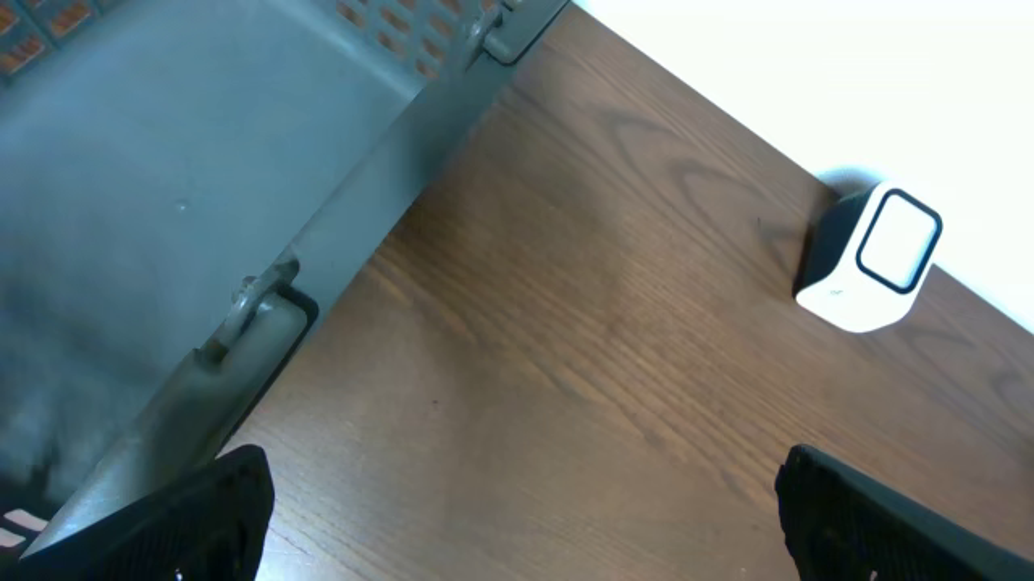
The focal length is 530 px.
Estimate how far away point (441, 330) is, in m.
0.408
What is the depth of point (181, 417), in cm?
10.5
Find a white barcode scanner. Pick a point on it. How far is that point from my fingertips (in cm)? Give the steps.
Where the fingertips would meet: at (514, 477), depth ≈ 9.5 cm
White barcode scanner: at (878, 231), depth ≈ 47.1 cm
Forward = object depth - fingertip depth = 47.1 - 9.5 = 37.6 cm
Right of the fingertips ≈ 32.5 cm
Down from the fingertips ≈ -8.8 cm
Distance = √(forward² + right² + down²) = √(37.6² + 32.5² + (-8.8)²) = 50.5 cm
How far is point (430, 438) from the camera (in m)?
0.386
